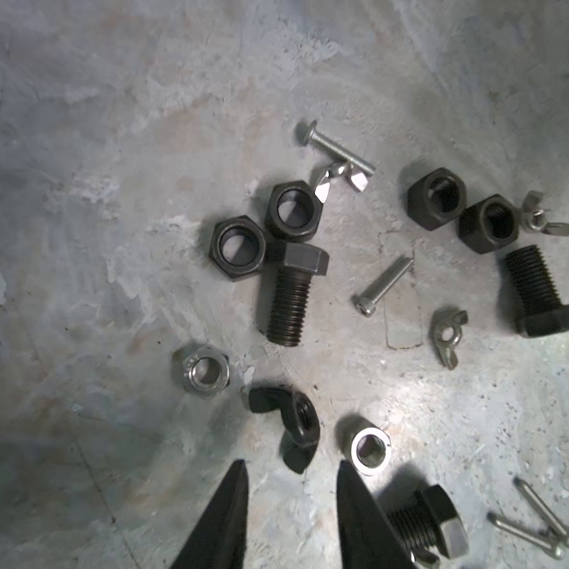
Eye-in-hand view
> Robot, how far forward along the gripper's pointing direction is the silver hex nut located at column 370, row 449 from your fingertips? A rough figure will do.
Roughly 4 centimeters
> Side of the silver hex nut located at column 370, row 449 with respect to the end effector: left or right?
Right
> What's the gripper-frame vertical offset between the gripper's line and the stubby black bolt located at column 289, row 295? A rough figure will do.
Up by 3 centimeters
> What distance is the black wing nut located at column 301, row 418 from the robot's fingertips? A rough figure will do.
Roughly 4 centimeters
